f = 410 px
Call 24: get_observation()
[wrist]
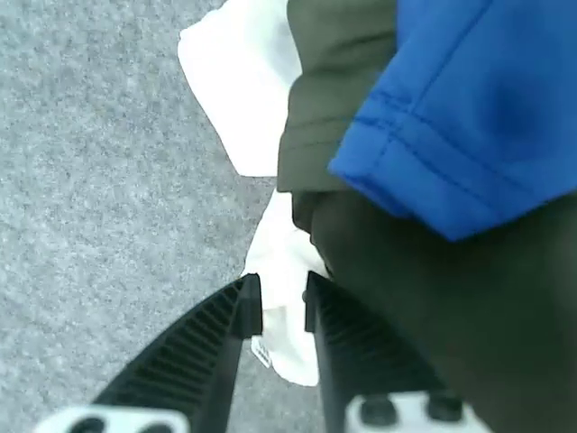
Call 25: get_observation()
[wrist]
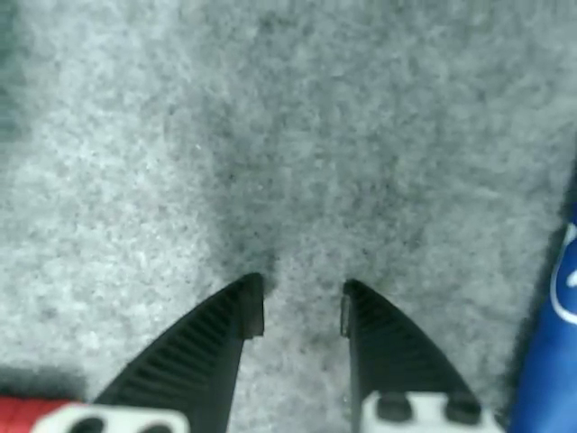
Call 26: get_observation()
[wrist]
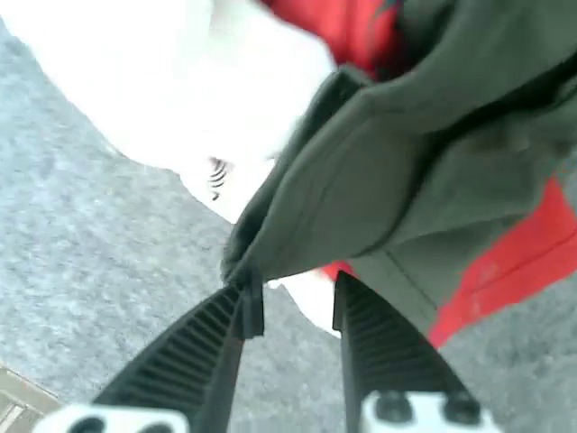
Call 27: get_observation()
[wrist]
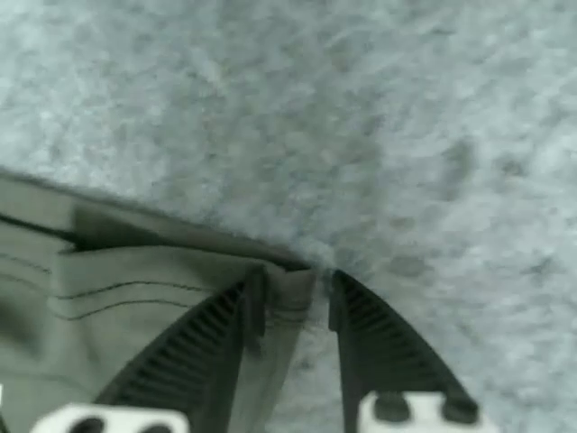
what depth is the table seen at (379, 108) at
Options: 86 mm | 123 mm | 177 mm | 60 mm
123 mm
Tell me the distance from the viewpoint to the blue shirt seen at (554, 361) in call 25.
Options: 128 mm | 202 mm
128 mm
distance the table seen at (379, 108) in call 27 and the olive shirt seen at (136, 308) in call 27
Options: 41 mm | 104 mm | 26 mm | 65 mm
104 mm
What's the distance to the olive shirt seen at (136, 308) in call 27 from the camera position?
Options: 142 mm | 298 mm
142 mm
